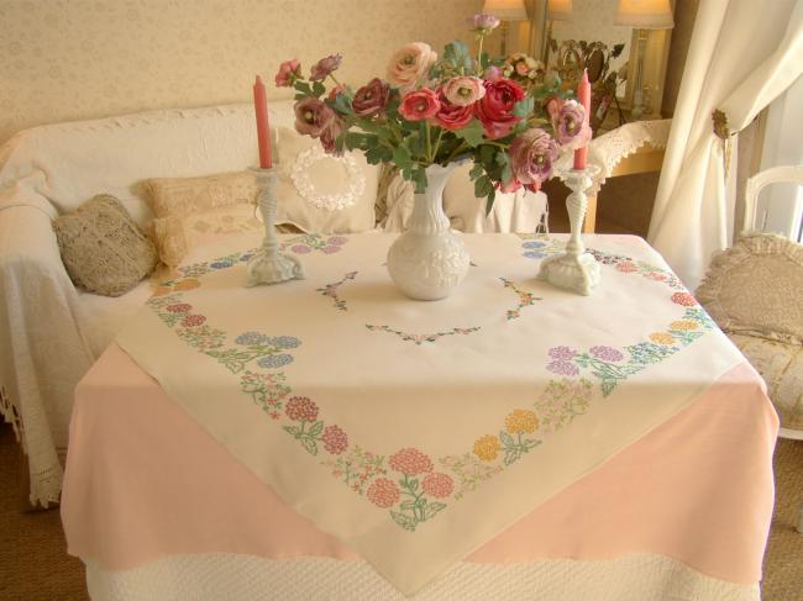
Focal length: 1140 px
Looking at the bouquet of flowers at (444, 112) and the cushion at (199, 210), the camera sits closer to the bouquet of flowers.
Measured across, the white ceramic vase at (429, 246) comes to 0.13 meters.
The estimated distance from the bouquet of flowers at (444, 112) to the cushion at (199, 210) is 1.44 meters.
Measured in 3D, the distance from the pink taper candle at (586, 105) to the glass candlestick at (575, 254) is 0.29 meters.
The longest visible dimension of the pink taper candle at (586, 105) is 0.17 meters.
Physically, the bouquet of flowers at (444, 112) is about 0.53 meters in length.
